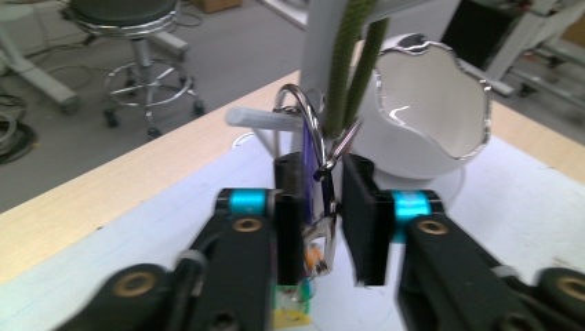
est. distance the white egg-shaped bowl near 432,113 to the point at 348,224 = 26 cm
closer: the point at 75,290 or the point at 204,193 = The point at 75,290
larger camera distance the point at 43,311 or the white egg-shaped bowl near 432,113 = The white egg-shaped bowl near 432,113
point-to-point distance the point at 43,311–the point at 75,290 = 2 cm
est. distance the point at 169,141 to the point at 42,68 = 149 cm
